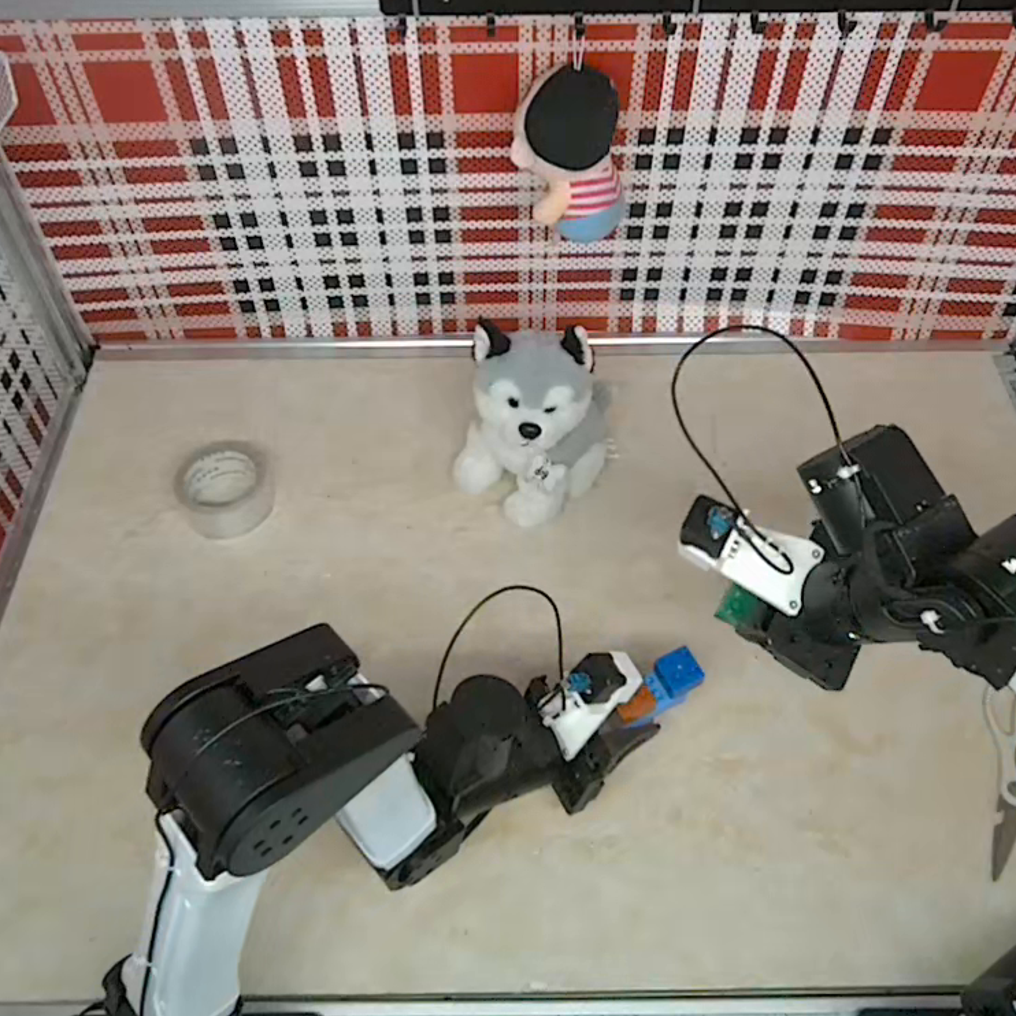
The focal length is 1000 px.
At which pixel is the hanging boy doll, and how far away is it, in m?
(567, 123), 0.944 m
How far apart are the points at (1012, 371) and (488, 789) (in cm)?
86.5
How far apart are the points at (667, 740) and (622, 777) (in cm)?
7.8
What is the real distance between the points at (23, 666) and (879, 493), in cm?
81.7
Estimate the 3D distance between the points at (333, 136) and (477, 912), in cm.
76.8
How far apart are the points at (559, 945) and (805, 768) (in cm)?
27.0
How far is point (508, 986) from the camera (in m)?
0.786
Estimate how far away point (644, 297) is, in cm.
126.8
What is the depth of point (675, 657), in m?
0.855
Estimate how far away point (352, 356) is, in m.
1.301
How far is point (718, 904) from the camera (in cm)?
82.9
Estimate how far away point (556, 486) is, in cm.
102.9
